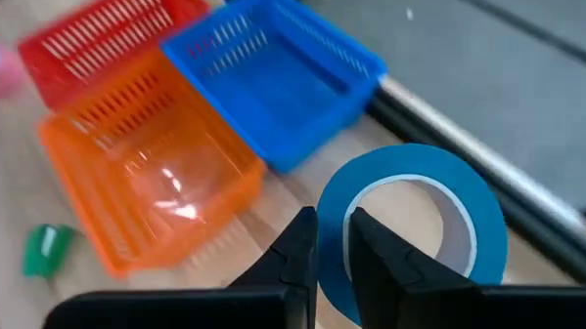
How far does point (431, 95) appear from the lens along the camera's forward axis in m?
1.260

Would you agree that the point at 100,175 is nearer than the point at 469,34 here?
Yes

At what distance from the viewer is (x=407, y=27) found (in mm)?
1459

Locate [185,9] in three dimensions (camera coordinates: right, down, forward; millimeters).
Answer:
(-110, -159, 327)

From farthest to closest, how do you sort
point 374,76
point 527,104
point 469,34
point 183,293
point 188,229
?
point 469,34
point 527,104
point 374,76
point 188,229
point 183,293

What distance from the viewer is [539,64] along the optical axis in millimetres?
1260

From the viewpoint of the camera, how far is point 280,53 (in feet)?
1.057

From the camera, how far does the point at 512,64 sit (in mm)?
1279

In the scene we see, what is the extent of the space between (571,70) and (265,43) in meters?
1.483

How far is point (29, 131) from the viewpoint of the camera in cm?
32.2

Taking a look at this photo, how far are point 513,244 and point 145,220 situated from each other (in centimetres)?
27.4

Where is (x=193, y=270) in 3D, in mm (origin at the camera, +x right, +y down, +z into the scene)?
(-73, 78, 235)

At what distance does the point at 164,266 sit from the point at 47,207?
0.140 meters

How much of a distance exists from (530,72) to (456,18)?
426 mm

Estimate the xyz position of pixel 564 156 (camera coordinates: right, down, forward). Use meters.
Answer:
(0.952, -0.027, 1.065)

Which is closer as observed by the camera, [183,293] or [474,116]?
[183,293]

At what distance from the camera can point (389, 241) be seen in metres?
0.077

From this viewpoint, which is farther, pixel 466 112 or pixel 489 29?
pixel 489 29

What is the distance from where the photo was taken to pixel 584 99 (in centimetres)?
115.6

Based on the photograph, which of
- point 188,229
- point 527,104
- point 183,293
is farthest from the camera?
point 527,104

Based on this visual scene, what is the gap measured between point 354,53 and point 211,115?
12.4cm

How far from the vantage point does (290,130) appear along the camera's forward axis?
0.279 metres

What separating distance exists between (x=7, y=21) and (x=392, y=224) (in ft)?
1.721
